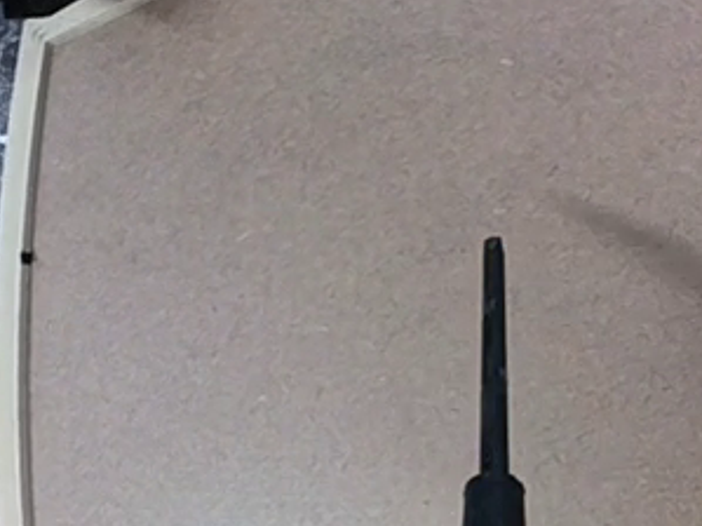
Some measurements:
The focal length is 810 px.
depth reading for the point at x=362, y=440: 9.0 inches
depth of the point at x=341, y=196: 9.9 inches
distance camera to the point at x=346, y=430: 9.2 inches
